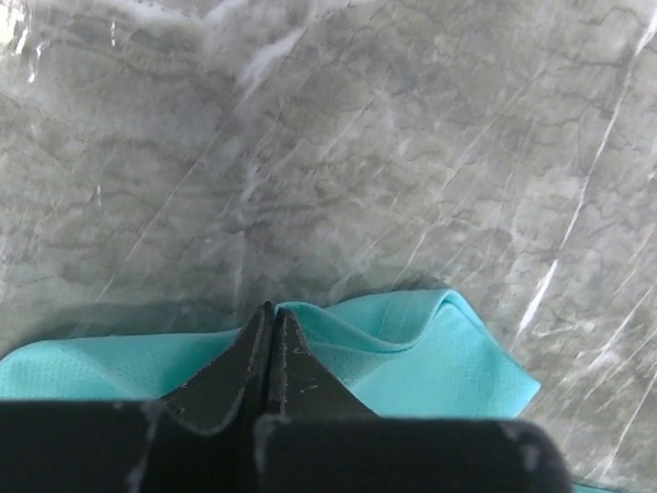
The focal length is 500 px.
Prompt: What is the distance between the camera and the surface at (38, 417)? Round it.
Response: The surface at (38, 417) is at a depth of 0.03 metres.

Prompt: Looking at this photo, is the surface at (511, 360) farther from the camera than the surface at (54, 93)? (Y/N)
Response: Y

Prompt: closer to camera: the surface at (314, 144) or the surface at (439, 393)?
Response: For the surface at (314, 144) versus the surface at (439, 393), closer to the camera is the surface at (314, 144).

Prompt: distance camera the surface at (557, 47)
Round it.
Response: The photo places the surface at (557, 47) at a depth of 0.17 metres.

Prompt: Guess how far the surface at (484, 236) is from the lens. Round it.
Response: From where the picture was taken, the surface at (484, 236) is about 0.18 metres away.

